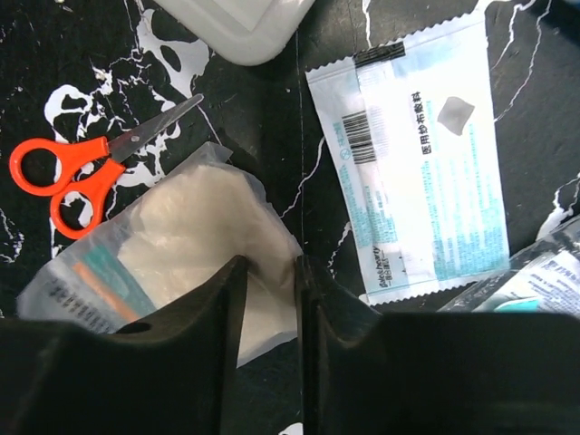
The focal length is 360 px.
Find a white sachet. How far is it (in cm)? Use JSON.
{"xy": [421, 154], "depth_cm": 13.0}
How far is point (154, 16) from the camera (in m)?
0.12
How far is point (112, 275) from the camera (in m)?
0.16
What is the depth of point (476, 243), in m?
0.14
